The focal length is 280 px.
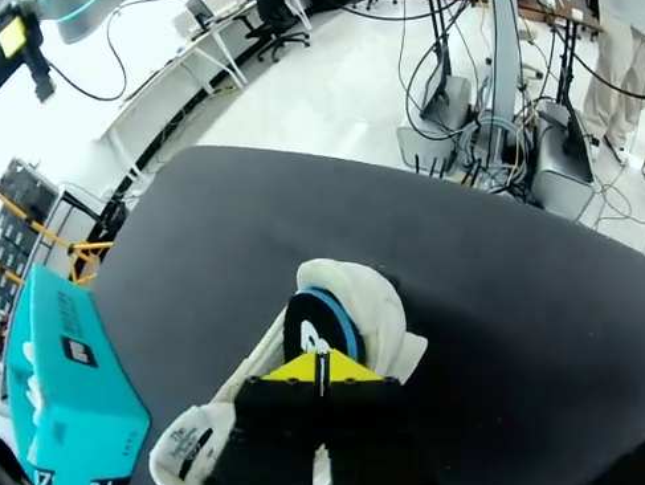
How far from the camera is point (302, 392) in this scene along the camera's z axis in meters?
0.076

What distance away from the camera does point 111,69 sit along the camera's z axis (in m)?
1.738

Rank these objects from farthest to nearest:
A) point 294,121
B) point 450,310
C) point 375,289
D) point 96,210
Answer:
1. point 96,210
2. point 294,121
3. point 450,310
4. point 375,289

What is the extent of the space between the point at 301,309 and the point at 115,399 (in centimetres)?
30.9

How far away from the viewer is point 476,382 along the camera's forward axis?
6.78 inches

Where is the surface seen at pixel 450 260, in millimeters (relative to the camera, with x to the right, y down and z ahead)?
(114, 15, 229)

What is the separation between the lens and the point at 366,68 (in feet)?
6.181

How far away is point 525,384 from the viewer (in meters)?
0.154

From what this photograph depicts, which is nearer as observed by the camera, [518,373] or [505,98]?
[518,373]

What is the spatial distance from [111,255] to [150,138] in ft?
8.662

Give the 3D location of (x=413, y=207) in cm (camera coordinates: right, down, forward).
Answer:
(9.2, -3.6, 26.9)

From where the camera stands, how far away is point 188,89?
2.514 meters

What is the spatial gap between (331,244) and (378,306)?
147mm

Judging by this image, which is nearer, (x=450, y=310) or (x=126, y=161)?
(x=450, y=310)

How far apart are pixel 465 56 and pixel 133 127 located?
3.081 meters

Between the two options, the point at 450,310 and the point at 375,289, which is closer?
the point at 375,289

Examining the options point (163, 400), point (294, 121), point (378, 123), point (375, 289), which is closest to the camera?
point (375, 289)

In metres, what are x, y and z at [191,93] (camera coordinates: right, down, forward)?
(-1.452, -1.685, 2.559)

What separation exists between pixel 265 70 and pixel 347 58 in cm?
101.7

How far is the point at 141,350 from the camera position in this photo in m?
0.310

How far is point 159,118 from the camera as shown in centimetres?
240.1

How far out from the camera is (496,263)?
0.211 m

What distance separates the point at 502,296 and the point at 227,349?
0.269 m
